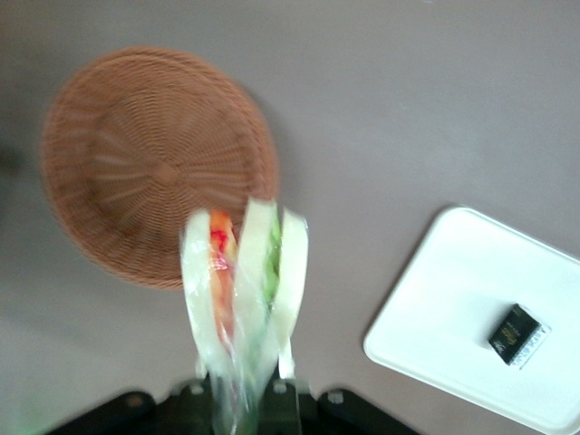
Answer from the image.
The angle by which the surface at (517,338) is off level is 84°.
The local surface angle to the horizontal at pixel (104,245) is 55°.
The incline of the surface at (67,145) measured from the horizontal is 56°.
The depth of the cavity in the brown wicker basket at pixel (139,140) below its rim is 5 centimeters.
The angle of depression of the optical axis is 75°.
